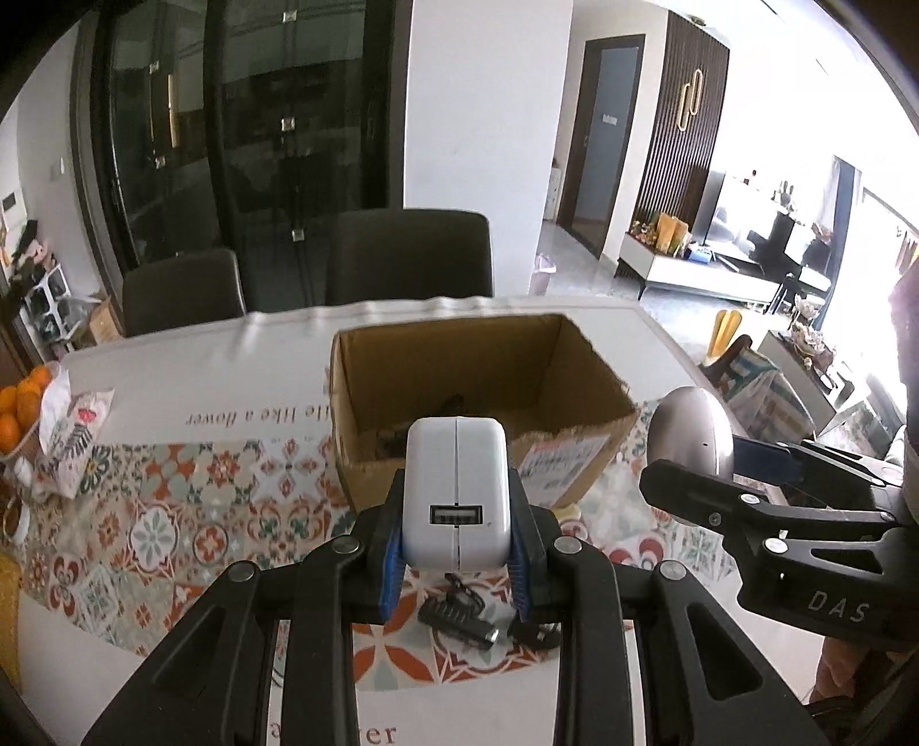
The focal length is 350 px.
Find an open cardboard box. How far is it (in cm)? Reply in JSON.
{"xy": [574, 378], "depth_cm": 35.2}
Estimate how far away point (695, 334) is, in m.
2.058
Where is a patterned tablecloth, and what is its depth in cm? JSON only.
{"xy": [172, 516], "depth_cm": 30.1}
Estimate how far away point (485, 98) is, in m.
0.978
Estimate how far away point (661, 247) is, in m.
2.067
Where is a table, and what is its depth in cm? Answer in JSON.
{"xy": [172, 367], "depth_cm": 47.5}
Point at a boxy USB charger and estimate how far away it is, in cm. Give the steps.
Location: (456, 493)
Edge pixels: (404, 494), (509, 494)
Apparent span = 509 - 404 = 105 px
True span ~ 2.8 cm
Distance from the camera = focal length * true span / apparent span = 350 * 2.8 / 105 = 9.3 cm
